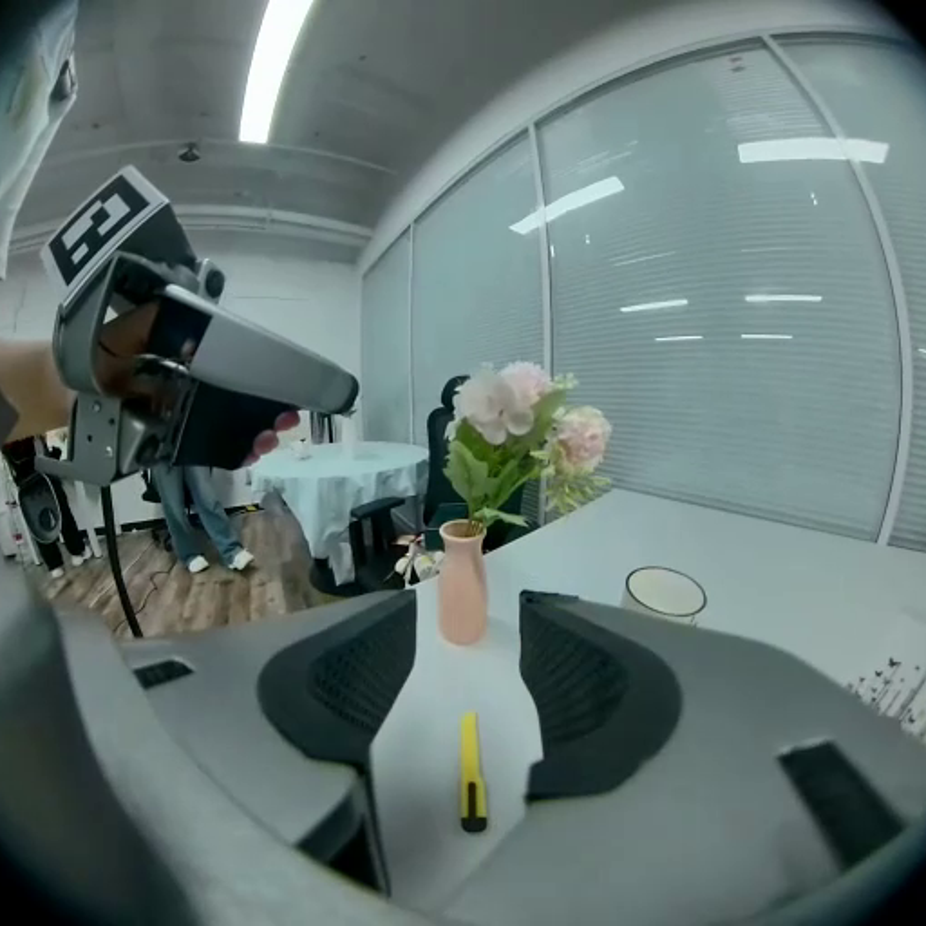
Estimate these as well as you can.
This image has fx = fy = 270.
[request] the vase at (462, 615) how wide
In cm, please. Digits only.
[reply] 4.8
[request] How far away from the viewer does the vase at (462, 615) sit, in cm? Digits only.
[reply] 26.2
